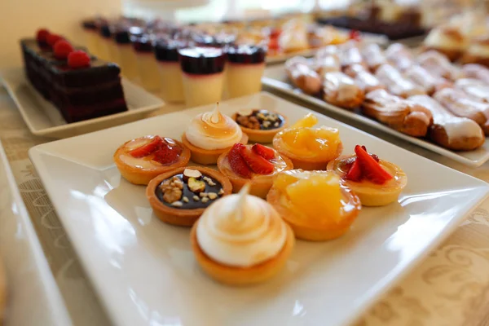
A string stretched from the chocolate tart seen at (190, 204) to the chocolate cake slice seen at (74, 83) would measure 18.4 centimetres.
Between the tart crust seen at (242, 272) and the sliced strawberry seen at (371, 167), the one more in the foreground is the tart crust.
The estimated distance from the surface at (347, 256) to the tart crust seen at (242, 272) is 6.8 centimetres.
